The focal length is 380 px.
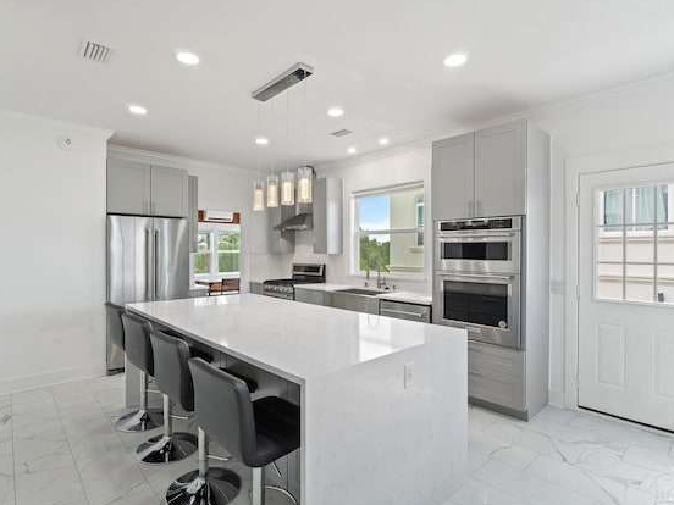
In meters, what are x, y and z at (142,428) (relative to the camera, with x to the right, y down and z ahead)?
(-1.47, 1.33, 2.84)

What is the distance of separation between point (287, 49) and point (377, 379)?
2091mm

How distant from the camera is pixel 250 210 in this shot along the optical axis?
6123 mm

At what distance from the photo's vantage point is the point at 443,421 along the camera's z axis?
2057mm

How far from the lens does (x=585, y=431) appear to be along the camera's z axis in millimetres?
2989

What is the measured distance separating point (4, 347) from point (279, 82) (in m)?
3.54

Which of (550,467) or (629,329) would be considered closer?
(550,467)

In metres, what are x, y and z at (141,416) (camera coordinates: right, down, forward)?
(-1.53, 1.28, 2.94)

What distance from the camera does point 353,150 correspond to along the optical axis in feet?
16.4

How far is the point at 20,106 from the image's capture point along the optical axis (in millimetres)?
3391

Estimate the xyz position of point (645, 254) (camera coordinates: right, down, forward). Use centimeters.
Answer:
(240, 1, 305)

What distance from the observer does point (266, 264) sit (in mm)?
6424

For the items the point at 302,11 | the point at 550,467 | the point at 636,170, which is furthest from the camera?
the point at 636,170

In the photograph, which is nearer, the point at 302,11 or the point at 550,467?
the point at 302,11

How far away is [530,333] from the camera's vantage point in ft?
10.5

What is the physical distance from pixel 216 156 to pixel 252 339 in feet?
12.9

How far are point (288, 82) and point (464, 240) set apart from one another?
2038 millimetres

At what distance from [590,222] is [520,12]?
76.9 inches

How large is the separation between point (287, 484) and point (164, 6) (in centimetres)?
272

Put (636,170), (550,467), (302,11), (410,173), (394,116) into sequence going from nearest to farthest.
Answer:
1. (302,11)
2. (550,467)
3. (636,170)
4. (394,116)
5. (410,173)

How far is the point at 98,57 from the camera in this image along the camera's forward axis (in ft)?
8.37

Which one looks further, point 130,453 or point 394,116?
point 394,116

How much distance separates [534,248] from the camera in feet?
10.7
